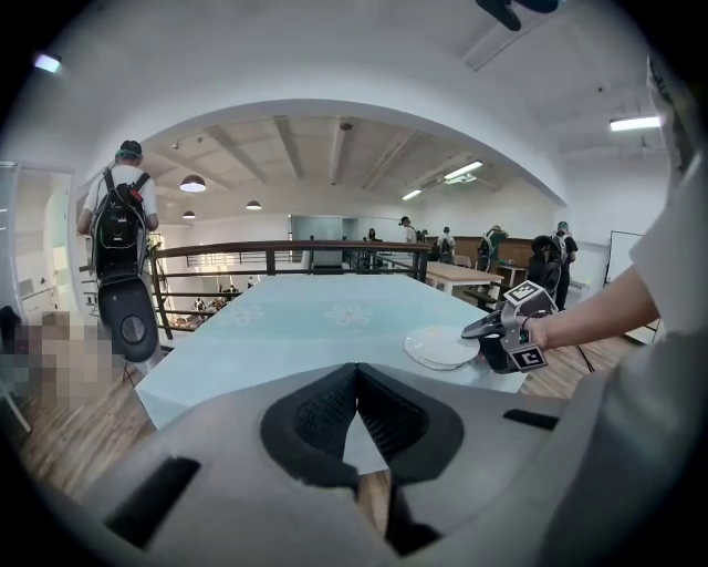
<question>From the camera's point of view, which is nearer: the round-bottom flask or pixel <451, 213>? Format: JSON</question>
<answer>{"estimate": null}</answer>
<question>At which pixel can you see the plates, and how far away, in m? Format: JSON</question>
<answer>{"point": [440, 347], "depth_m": 0.3}</answer>
